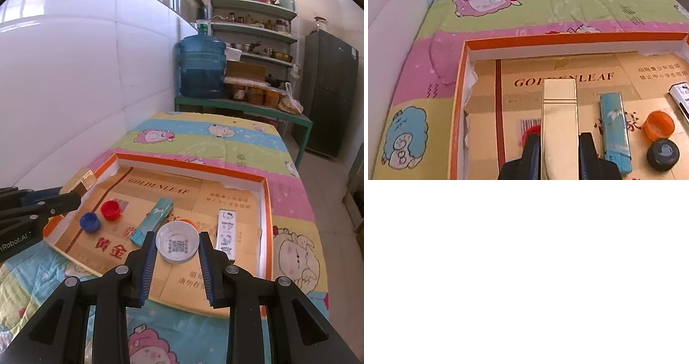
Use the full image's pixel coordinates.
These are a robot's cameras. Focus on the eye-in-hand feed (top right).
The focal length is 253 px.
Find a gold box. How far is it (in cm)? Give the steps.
Location: (560, 138)
Opposite edges: (540, 137), (578, 136)
Apparent size = √((578 - 540)² + (137 - 136)²) = 38 px
True size ≈ 1.8 cm
Distance from the camera = focal length · true size / apparent size = 253 · 1.8 / 38 = 12.0 cm
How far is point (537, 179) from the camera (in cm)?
9.7
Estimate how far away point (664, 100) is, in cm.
26.6
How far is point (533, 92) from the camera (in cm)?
26.0
